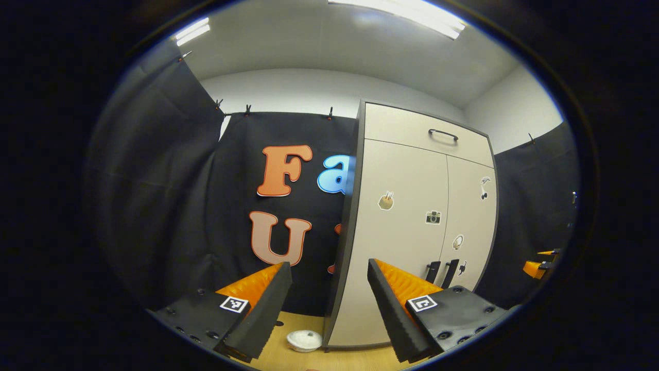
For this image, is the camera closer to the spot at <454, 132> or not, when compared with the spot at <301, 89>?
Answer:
Yep.
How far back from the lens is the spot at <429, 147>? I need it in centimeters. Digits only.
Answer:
42.2
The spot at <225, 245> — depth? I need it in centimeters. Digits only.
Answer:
72.7
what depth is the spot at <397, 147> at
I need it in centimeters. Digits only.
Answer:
42.0
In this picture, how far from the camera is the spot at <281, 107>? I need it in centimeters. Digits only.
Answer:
104.4
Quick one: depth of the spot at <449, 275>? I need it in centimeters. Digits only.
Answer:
33.4
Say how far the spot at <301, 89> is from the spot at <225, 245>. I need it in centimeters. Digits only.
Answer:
137.9
